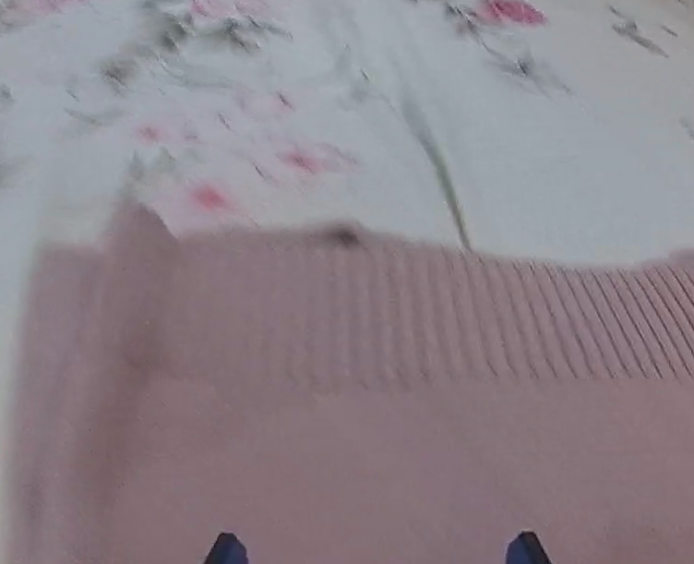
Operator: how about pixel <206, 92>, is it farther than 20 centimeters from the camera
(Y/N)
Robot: Y
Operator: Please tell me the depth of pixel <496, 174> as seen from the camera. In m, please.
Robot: About 0.354 meters
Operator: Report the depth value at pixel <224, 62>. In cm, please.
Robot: About 42.4 centimeters
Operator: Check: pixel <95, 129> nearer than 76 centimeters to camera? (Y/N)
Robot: Y
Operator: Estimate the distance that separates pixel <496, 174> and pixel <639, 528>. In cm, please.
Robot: About 23.8 centimeters
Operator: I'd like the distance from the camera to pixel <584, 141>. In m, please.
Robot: About 0.404 meters
